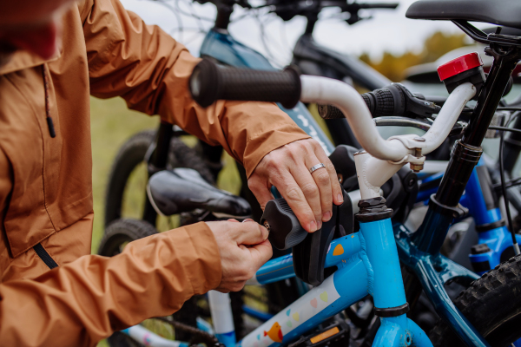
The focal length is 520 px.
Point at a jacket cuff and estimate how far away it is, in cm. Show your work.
Position in the image: (203, 258)
Edge pixels: (200, 222), (206, 291)
Apparent size = √((206 − 200)² + (291 − 222)²) = 69 px
Actual size ≈ 8.9 cm
Depth = focal length × actual size ÷ apparent size = 520 × 8.9 ÷ 69 = 67.1 cm
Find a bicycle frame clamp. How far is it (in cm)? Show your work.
Position in the image: (414, 147)
Edge pixels: (406, 135), (418, 172)
Apparent size = √((418 − 406)² + (172 − 135)²) = 39 px
Actual size ≈ 4.6 cm
Depth = focal length × actual size ÷ apparent size = 520 × 4.6 ÷ 39 = 61.3 cm
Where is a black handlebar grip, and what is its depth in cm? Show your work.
Position in the image: (244, 85)
Edge pixels: (189, 81), (300, 88)
Apparent size = √((300 − 189)² + (88 − 81)²) = 111 px
Actual size ≈ 10.5 cm
Depth = focal length × actual size ÷ apparent size = 520 × 10.5 ÷ 111 = 49.2 cm
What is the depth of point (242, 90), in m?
0.493
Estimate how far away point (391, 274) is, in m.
0.679
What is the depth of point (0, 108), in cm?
63.6
